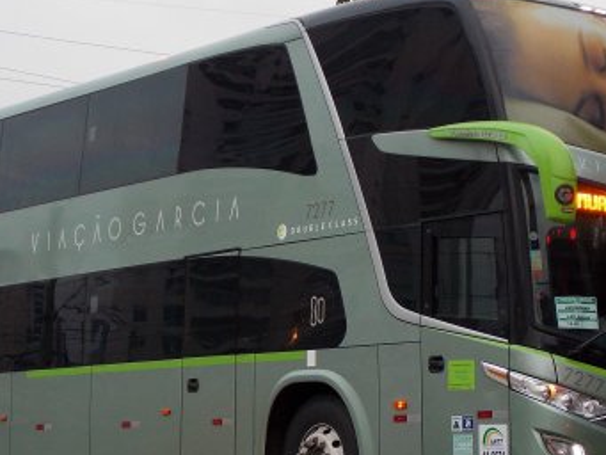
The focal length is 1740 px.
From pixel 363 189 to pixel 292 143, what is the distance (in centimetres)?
112

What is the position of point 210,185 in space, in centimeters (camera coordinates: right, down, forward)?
(-83, -37, 1560)

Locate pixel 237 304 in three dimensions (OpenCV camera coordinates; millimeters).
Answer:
(-573, 674, 15164)

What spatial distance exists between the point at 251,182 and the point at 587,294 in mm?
3673

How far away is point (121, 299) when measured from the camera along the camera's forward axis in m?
16.7

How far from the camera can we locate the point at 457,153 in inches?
511

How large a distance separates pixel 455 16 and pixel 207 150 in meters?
3.36

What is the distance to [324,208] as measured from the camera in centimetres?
1421

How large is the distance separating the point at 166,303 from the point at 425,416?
3741 mm

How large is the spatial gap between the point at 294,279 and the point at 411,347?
1.63 metres

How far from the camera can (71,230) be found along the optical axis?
17.5 m

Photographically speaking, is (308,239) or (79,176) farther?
(79,176)

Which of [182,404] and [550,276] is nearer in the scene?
[550,276]

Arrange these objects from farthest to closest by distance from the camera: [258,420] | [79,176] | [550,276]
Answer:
[79,176], [258,420], [550,276]

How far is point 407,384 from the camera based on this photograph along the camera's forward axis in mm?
13270

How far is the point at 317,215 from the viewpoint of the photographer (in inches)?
562

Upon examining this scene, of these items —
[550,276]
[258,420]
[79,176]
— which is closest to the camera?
[550,276]

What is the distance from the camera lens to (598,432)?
40.3ft

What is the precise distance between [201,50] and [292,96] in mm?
1835

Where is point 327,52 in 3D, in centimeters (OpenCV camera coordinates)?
(21, -145, 1442)

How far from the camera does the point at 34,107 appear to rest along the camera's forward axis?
1871 centimetres

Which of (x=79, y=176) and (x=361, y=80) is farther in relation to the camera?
(x=79, y=176)

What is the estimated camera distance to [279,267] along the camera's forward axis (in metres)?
14.7
